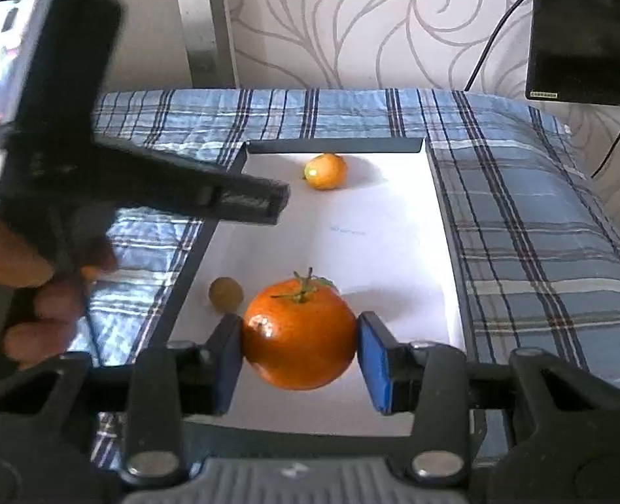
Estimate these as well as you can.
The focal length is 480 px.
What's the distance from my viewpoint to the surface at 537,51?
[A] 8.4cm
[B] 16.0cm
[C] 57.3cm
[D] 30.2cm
[C]
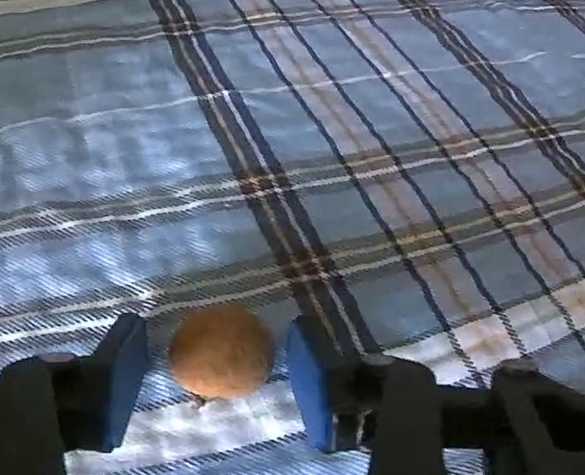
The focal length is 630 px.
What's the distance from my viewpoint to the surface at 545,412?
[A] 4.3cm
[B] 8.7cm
[B]
